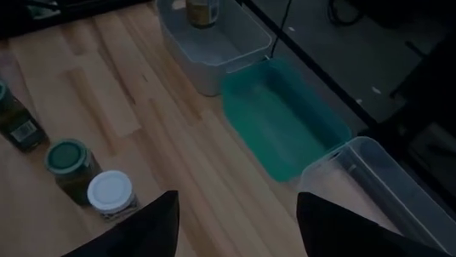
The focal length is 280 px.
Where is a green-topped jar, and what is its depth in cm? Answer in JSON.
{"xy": [70, 160], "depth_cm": 29.9}
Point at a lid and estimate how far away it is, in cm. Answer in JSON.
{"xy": [111, 187], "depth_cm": 28.7}
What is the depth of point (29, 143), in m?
0.401
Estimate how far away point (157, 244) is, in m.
0.079
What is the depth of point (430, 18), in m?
2.226
